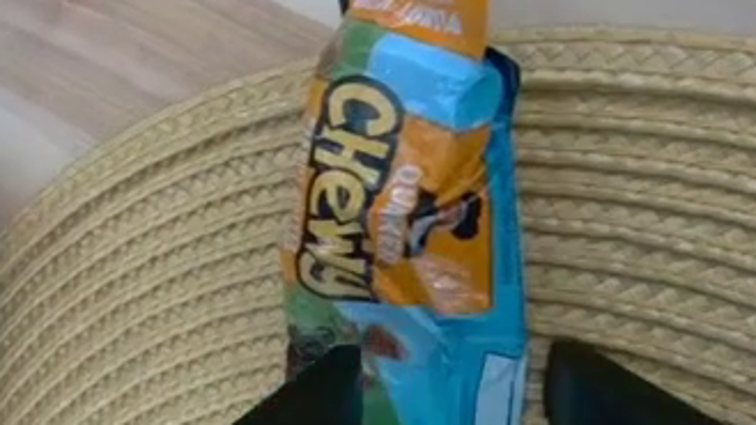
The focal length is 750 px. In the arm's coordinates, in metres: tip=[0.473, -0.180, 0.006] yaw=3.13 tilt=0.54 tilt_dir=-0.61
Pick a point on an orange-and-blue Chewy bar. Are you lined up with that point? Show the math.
Orange-and-blue Chewy bar: at (400, 221)
Where the gripper would land: (463, 381)
Error right in the image ≈ -0.002 m
Error up in the image ≈ 0.024 m
Image right, in the arm's axes = (cos(yaw), sin(yaw)) = (cos(3.13), sin(3.13)) = (-1.000, 0.012)
Image up, in the arm's axes = (-sin(yaw), cos(yaw)) = (-0.012, -1.000)
Move = error right × image right + error up × image up = -0.002 × (-1.000, 0.012) + 0.024 × (-0.012, -1.000) = (0.002, -0.024) m
Goal = tip + move = (0.473, -0.180) + (0.002, -0.024) = (0.475, -0.204) m
Length of the move = √(0.002² + (-0.024)²) = 0.024 m
Lined up (within 0.02 m)? 0.024 ≥ 0.02, so no
